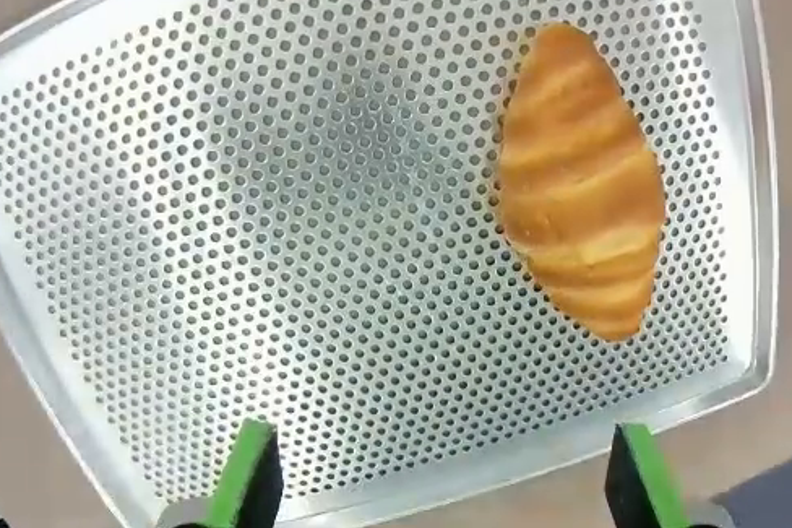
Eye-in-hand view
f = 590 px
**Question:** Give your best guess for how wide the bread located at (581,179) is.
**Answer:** around 7 centimeters

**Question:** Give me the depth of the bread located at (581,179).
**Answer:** around 22 centimeters

